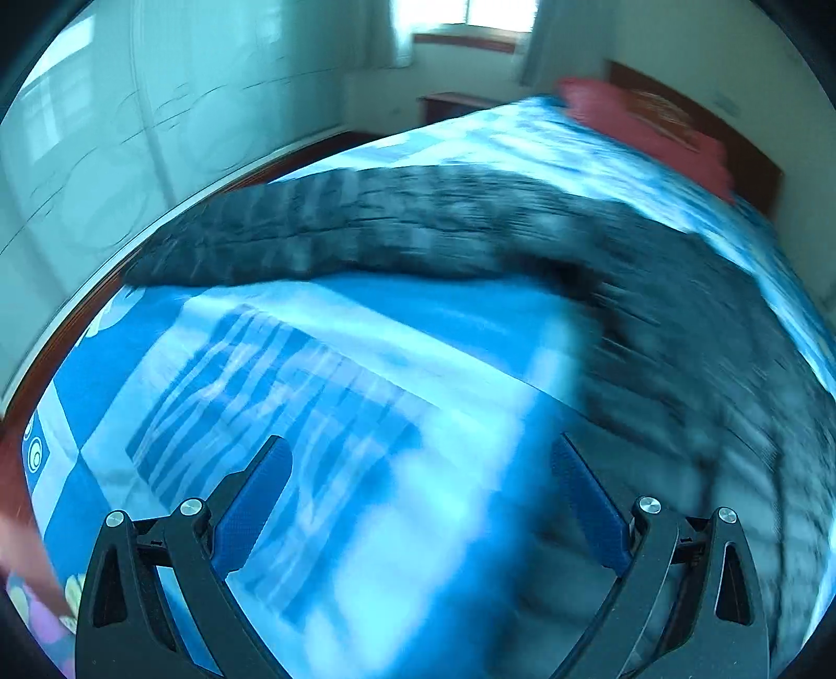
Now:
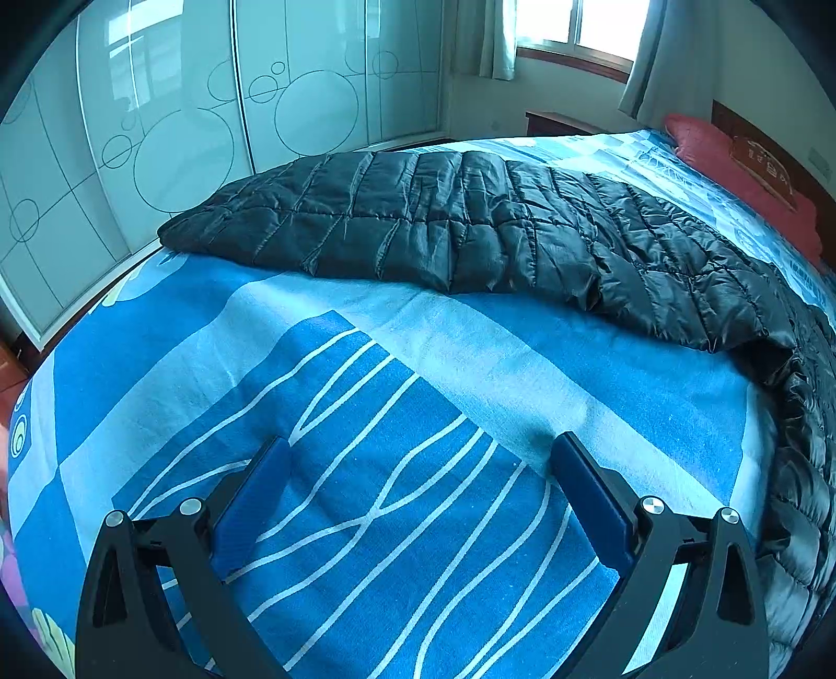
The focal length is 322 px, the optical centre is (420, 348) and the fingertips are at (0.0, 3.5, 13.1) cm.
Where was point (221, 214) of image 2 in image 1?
[163, 254]
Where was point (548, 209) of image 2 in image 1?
[377, 208]
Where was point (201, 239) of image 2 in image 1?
[153, 275]
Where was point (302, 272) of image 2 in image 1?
[223, 284]
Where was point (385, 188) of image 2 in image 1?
[269, 216]
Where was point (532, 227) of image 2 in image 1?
[361, 225]
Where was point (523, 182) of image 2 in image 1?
[369, 188]
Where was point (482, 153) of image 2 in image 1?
[342, 169]
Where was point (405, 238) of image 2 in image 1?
[281, 249]
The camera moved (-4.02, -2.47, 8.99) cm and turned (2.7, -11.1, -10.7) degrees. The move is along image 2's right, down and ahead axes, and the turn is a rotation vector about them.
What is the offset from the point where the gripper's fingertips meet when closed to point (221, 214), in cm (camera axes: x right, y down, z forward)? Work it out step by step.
Same point in image 1: (163, 254)
Lens distortion: too large to triangulate
Depth by eye ≈ 17.1 cm
Right of the camera ≈ -13.3 cm
Down from the camera ≈ -9.0 cm
Offset = (right, down, depth) - fingertips = (-13.3, -9.0, 17.1) - (0.0, 3.5, 13.1) = (-13.3, -12.5, 4.0) cm
Between the fingers? no
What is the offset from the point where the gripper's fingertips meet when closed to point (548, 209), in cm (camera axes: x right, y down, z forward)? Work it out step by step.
Same point in image 1: (377, 208)
Lens distortion: too large to triangulate
Depth by eye ≈ 16.8 cm
Right of the camera ≈ 7.6 cm
Down from the camera ≈ -8.3 cm
Offset = (right, down, depth) - fingertips = (7.6, -8.3, 16.8) - (0.0, 3.5, 13.1) = (7.6, -11.8, 3.7) cm
Between the fingers? no
